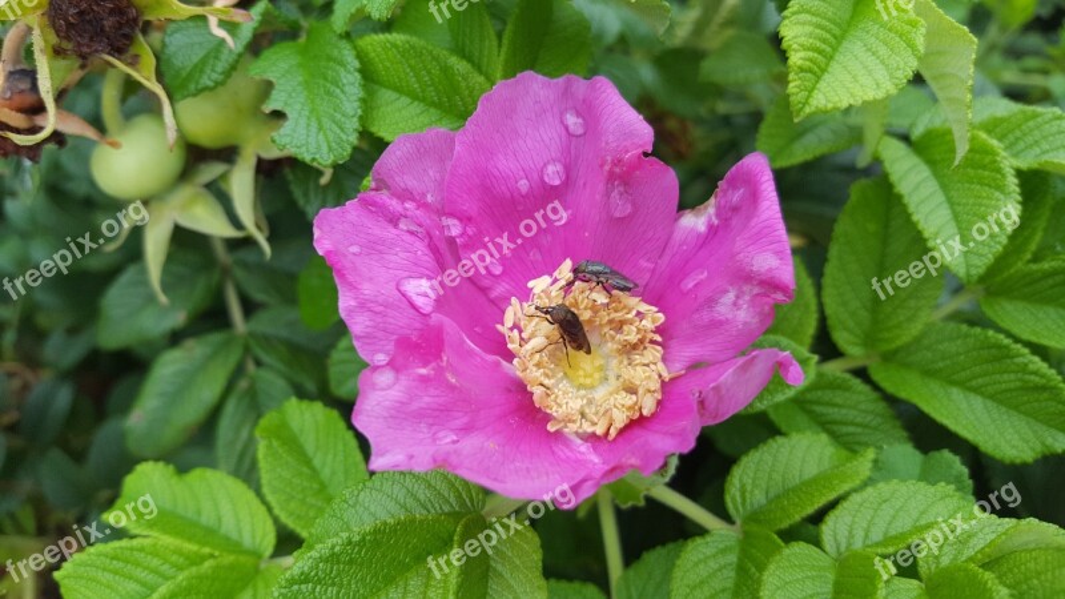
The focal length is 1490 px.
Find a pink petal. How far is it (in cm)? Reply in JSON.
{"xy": [497, 422], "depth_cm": 24.5}
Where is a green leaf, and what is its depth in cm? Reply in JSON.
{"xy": [876, 274], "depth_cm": 27.2}
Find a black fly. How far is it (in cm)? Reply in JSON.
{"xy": [602, 277], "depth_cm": 24.8}
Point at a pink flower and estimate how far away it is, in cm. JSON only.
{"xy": [518, 257], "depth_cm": 26.0}
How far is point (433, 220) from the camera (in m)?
0.247
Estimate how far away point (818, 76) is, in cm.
22.9
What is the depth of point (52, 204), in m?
0.361
